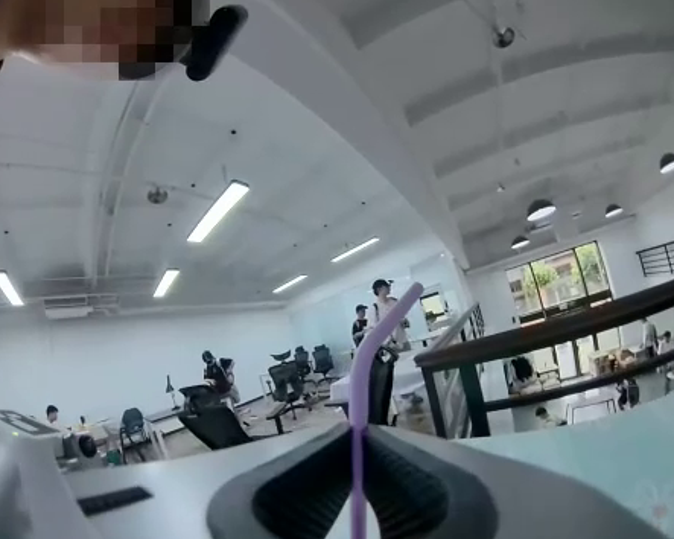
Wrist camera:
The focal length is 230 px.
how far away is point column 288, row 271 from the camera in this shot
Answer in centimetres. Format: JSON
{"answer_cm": 663}

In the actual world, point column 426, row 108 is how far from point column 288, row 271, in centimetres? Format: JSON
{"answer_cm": 515}

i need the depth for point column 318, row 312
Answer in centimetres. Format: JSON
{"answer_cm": 606}

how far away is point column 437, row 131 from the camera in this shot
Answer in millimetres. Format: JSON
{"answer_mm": 3133}

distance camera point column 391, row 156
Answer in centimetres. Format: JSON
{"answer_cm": 145}

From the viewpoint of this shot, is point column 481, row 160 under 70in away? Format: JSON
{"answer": false}

